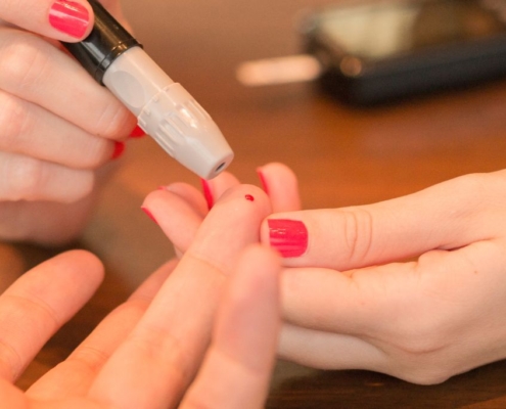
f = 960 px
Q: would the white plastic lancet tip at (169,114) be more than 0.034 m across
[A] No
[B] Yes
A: A
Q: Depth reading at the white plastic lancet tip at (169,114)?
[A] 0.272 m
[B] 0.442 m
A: A
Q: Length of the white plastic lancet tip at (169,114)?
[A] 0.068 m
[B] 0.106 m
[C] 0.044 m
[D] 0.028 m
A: C
